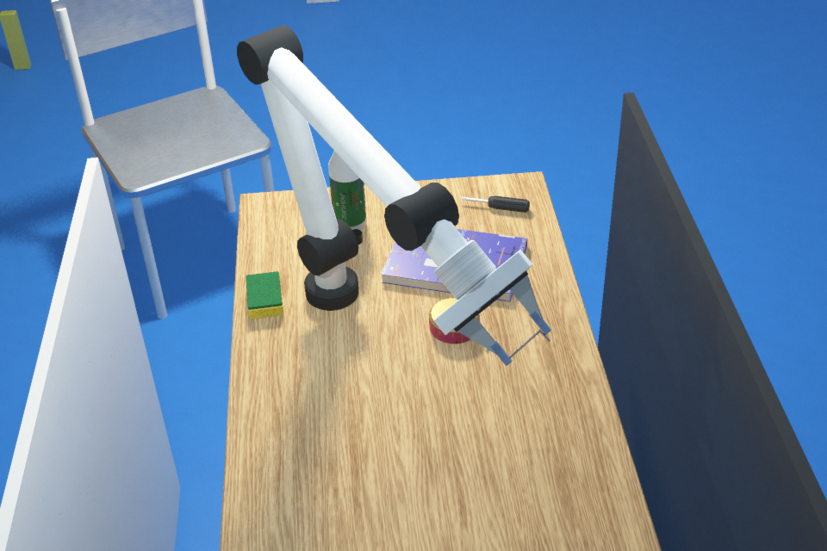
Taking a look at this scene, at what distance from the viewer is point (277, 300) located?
1924 millimetres

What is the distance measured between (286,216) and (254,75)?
45.2 centimetres

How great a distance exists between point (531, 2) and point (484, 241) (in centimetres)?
297.1

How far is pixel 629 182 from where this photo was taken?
217.5 cm

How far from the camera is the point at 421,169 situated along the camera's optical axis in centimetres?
382.5

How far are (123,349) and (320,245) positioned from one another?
0.607 meters

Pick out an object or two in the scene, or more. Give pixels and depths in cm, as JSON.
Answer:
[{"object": "sponge", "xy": [264, 295], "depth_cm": 193.4}, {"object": "screwdriver", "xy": [504, 203], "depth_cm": 213.8}]

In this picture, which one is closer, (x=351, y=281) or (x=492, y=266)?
(x=492, y=266)

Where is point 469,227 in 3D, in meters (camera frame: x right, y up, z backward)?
(0.105, 0.090, -2.113)

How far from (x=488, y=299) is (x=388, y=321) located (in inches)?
16.07

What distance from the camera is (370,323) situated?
6.276ft

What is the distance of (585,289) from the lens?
3310 mm

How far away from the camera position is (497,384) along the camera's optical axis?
1.791 meters

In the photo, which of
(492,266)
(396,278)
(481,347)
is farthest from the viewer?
(396,278)

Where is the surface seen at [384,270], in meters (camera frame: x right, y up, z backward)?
(-0.051, 0.008, -1.990)

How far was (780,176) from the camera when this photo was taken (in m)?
3.725

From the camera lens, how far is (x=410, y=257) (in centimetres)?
201.6

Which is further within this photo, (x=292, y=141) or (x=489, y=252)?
(x=489, y=252)
